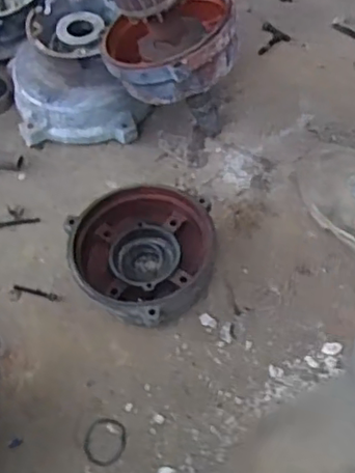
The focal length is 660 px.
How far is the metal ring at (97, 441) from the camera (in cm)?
65.3
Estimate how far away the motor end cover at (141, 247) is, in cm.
75.7
